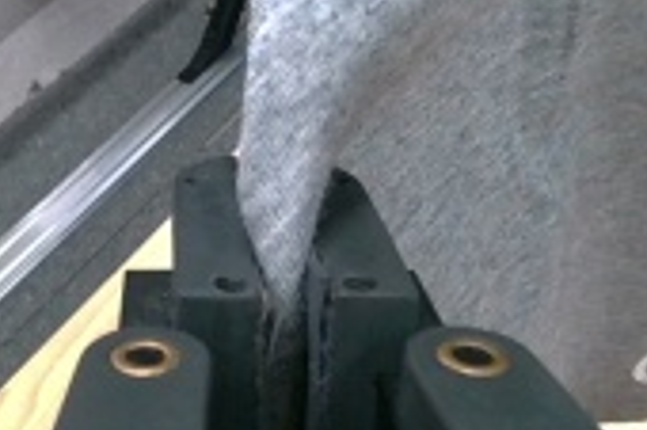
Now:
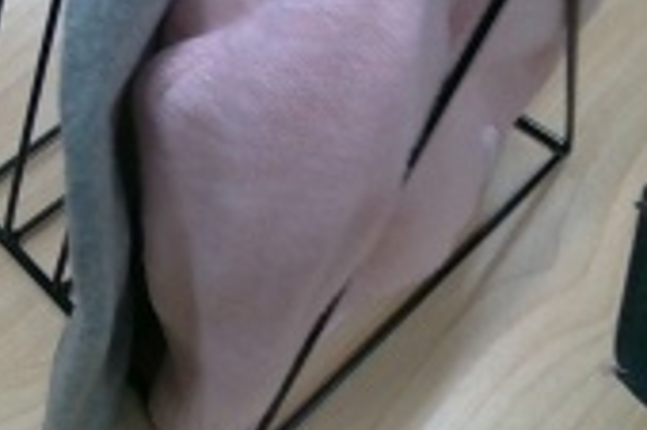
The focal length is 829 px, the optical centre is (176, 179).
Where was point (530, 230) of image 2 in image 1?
out of view
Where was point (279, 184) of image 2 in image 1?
out of view
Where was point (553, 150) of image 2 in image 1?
out of view
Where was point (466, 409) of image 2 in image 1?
out of view
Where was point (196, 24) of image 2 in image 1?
out of view
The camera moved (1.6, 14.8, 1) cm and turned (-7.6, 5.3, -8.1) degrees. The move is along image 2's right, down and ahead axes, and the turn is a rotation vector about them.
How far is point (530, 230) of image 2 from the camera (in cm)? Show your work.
Same point in image 1: out of view, so can't triangulate
Depth by eye ≈ 31.4 cm
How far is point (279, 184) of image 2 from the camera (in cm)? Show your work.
Same point in image 1: out of view, so can't triangulate
Depth by eye ≈ 15.5 cm
